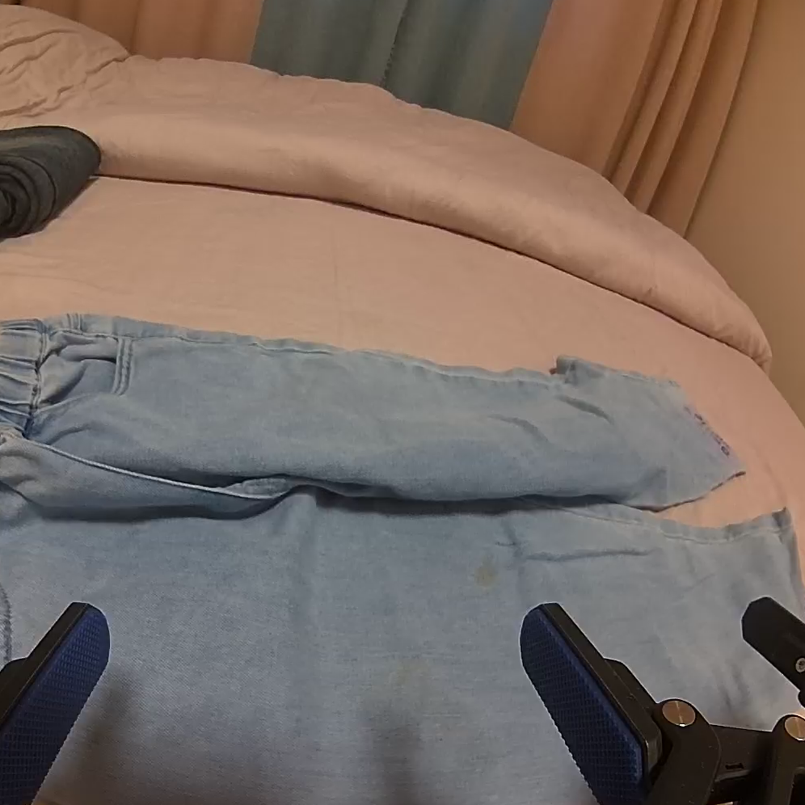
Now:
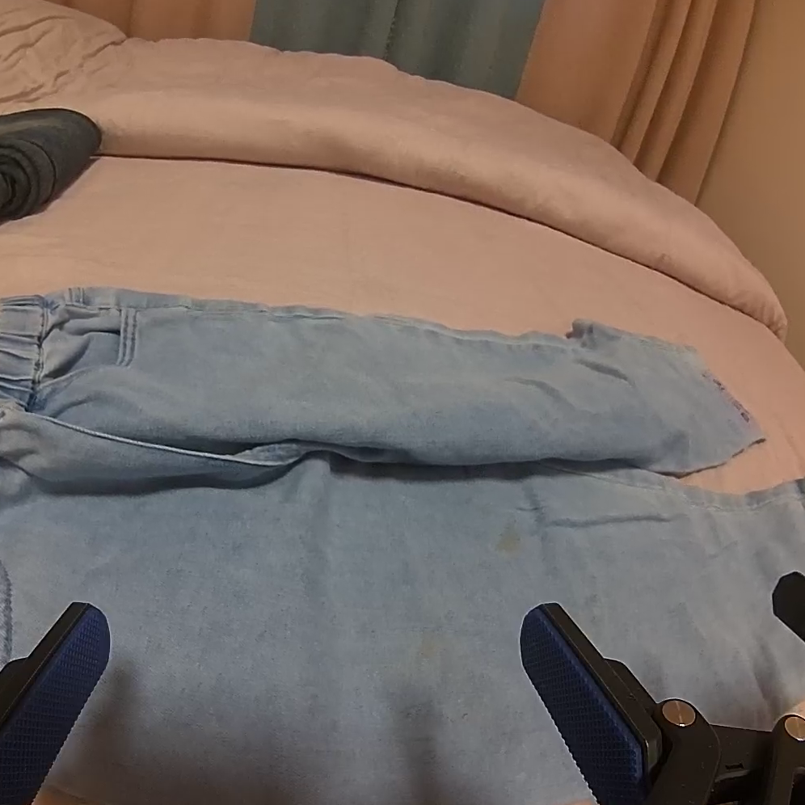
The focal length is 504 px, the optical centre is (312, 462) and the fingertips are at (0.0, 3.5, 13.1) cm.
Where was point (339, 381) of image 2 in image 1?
[327, 417]
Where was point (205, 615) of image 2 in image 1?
[197, 639]
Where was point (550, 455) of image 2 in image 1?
[528, 492]
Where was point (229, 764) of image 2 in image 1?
[215, 779]
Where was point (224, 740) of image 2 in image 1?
[211, 758]
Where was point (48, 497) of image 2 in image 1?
[44, 521]
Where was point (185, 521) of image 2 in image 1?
[177, 549]
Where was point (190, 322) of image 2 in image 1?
[184, 353]
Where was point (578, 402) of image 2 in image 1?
[557, 440]
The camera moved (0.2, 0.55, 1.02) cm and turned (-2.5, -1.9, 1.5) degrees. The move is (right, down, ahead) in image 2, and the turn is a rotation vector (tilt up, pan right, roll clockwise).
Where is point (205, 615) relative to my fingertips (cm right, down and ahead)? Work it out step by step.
Same point in image 1: (197, 639)
Lens distortion: too large to triangulate
Depth by eye ≈ 17.9 cm
Right of the camera ≈ -4.0 cm
Down from the camera ≈ 5.7 cm
From the fingertips = (right, down, depth) - fingertips = (-4.0, 5.7, 17.9) - (0.0, 3.5, 13.1) = (-4.0, 2.2, 4.8) cm
Between the fingers? no
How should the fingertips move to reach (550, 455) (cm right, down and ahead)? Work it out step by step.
Same point in image 1: (528, 492)
Lens distortion: too large to triangulate
Depth by eye ≈ 24.9 cm
Right of the camera ≈ 12.7 cm
Down from the camera ≈ -0.4 cm
From the fingertips = (right, down, depth) - fingertips = (12.7, -0.4, 24.9) - (0.0, 3.5, 13.1) = (12.7, -3.9, 11.8) cm
Between the fingers? no
